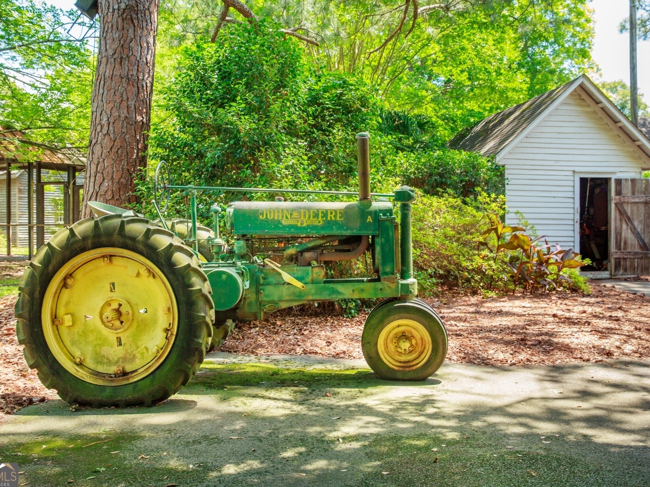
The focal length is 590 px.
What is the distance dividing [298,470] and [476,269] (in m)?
7.21

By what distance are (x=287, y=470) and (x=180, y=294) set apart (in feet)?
4.45

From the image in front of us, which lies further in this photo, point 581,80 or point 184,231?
point 581,80

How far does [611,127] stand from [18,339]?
45.2ft

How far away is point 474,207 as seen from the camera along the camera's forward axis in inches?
443

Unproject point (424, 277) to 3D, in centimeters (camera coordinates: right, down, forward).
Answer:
(138, 48, 822)

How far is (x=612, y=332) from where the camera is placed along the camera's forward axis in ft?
20.1

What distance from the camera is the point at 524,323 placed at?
6.61 metres

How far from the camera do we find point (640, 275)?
1347 centimetres

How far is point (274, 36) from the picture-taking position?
7475mm

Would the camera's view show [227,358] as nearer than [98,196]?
Yes

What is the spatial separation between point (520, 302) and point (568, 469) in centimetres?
585

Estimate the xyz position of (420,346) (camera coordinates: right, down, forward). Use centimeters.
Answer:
(67, 73, 419)

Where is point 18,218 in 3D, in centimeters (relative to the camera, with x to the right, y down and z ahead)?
(-1289, -107, 2441)

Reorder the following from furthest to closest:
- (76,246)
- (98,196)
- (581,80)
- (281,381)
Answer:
(581,80) > (98,196) > (281,381) > (76,246)

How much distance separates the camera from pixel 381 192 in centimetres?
777

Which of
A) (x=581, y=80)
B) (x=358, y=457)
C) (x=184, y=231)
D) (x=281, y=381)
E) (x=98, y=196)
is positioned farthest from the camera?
(x=581, y=80)

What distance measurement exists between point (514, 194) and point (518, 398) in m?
10.6

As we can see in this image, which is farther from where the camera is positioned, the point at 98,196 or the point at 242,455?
the point at 98,196

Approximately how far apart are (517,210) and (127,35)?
31.6 feet

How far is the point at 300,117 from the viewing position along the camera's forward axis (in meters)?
7.76

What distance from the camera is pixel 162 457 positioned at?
274 centimetres

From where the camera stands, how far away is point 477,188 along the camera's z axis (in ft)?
37.0
